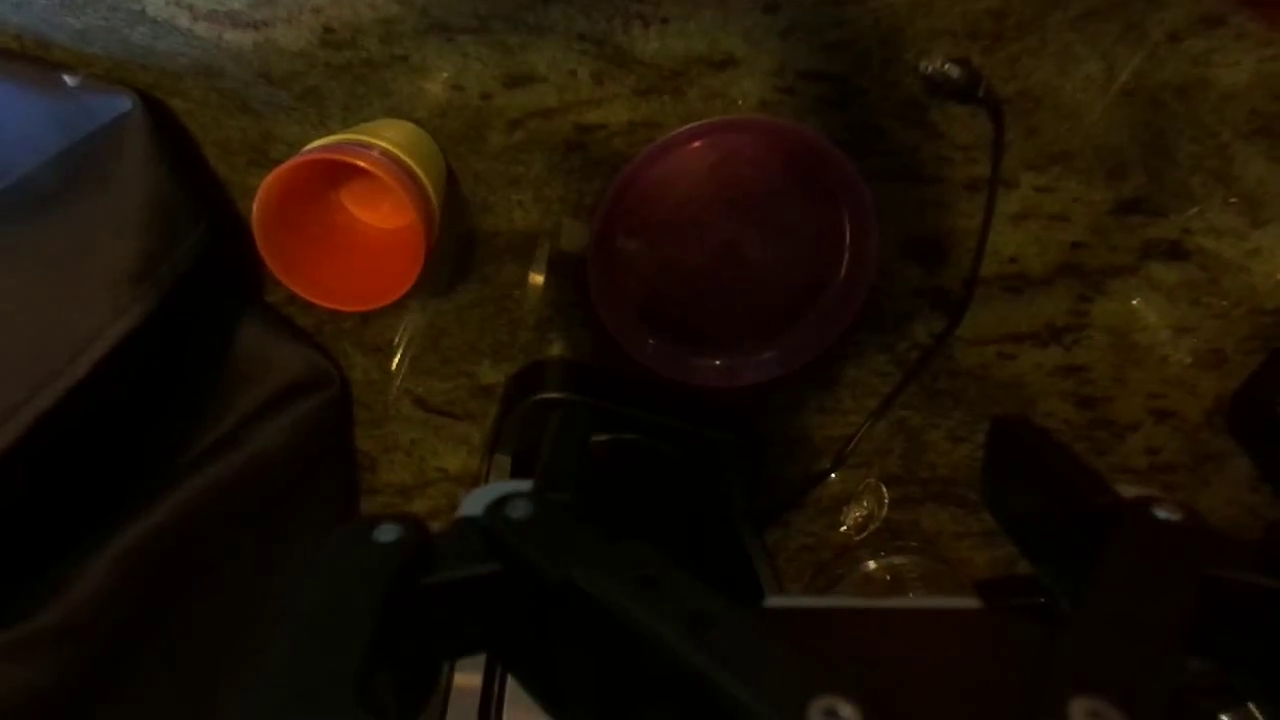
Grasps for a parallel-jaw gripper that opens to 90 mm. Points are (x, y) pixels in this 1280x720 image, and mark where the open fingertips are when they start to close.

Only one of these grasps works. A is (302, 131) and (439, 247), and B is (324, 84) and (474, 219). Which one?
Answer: A

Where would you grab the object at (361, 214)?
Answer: [[297, 137], [443, 246]]

